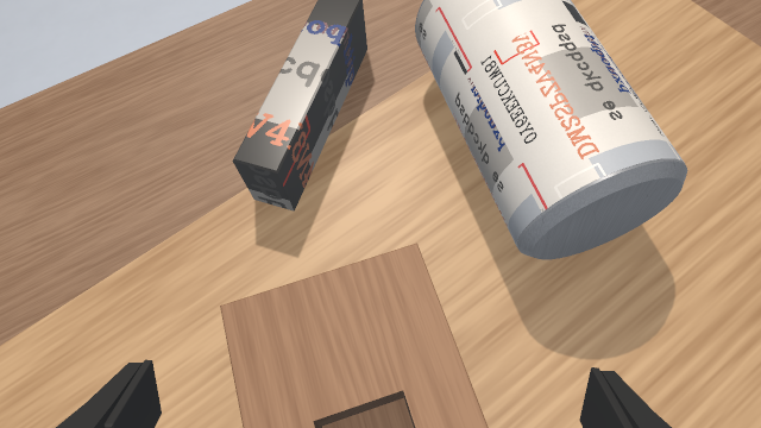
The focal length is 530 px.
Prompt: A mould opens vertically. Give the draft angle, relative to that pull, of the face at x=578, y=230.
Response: Approximately 0°.

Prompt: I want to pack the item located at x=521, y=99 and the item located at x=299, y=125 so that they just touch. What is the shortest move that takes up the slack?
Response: Approximately 29 millimetres.

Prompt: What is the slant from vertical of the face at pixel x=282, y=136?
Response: Approximately 90°.

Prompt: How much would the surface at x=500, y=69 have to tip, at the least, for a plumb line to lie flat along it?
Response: Approximately 54°.

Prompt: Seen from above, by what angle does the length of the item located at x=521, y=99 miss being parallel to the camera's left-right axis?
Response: Approximately 72°.

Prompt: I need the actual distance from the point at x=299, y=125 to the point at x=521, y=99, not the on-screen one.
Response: Approximately 91 millimetres.

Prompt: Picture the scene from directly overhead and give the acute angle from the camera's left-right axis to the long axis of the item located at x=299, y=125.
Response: Approximately 71°.

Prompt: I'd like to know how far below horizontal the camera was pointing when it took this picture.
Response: Approximately 64°.

